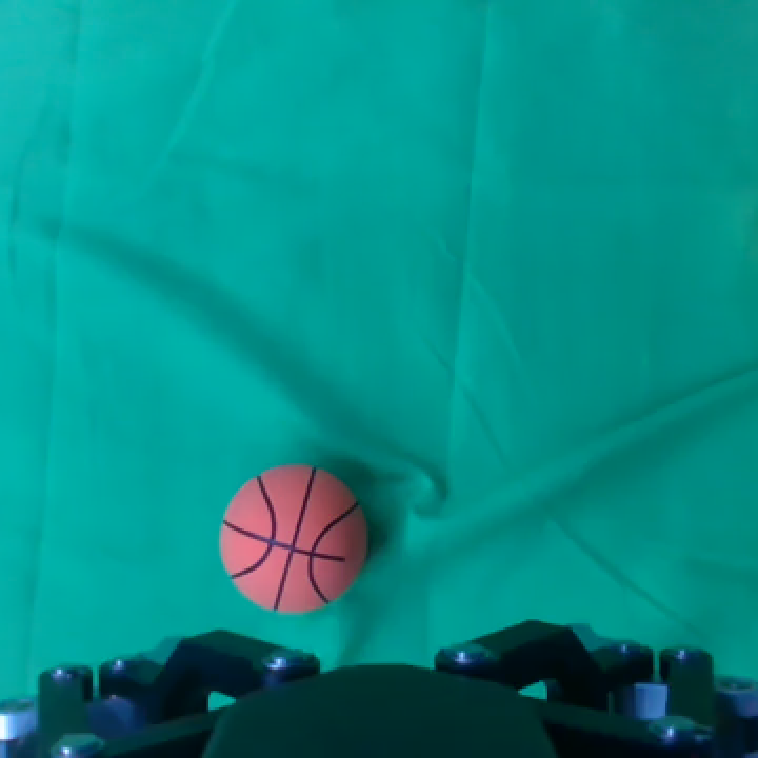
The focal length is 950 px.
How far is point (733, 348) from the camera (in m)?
0.42
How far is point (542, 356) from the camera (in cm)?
41.8
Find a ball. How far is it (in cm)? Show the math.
Pixel: (295, 527)
Edge pixels: (294, 466), (294, 613)
Size in the image = 613 - 466 = 147 px
Physical size: about 5.7 cm
Distance from the camera = focal length * physical size / size in the image = 950 * 5.7 / 147 = 36.8 cm
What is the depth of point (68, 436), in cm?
41.5
